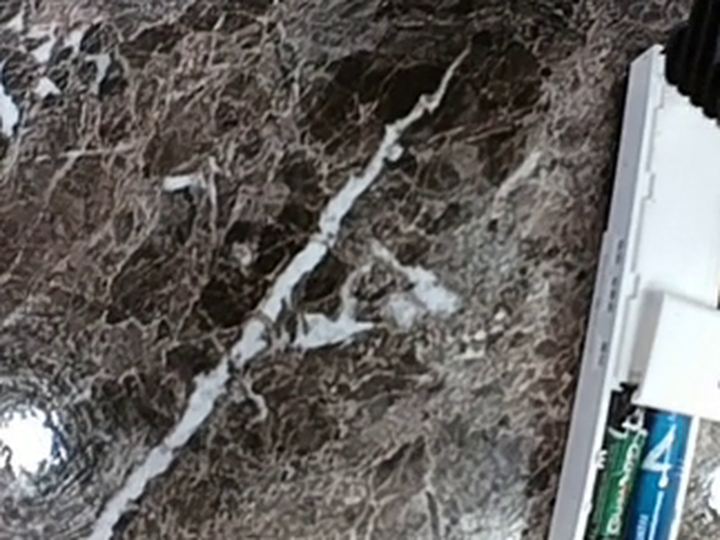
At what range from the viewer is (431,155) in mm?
207

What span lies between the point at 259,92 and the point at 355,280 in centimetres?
5.7

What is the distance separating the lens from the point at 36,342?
0.645 ft

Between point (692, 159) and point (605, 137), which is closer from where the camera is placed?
point (692, 159)

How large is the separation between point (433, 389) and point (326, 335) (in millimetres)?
32

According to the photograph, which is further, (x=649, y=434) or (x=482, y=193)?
(x=482, y=193)

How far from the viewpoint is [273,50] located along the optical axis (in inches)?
8.11

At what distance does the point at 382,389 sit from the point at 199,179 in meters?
0.074

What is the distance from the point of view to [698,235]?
186 millimetres

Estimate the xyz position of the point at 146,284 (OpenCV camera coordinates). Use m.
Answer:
(-0.057, 0.004, 0.199)

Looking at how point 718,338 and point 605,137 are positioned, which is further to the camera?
point 605,137

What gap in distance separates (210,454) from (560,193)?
119 millimetres

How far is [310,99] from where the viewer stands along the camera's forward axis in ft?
0.675

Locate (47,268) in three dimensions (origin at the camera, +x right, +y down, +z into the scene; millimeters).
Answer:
(-85, 1, 198)

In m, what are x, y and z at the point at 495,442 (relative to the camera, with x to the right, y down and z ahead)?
(0.036, 0.047, 0.203)

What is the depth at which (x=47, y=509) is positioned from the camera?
193 mm

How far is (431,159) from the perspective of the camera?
207mm

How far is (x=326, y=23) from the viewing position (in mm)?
208

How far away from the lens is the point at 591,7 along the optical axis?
0.700 feet

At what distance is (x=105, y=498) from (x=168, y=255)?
0.068 metres

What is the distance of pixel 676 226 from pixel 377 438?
0.096m
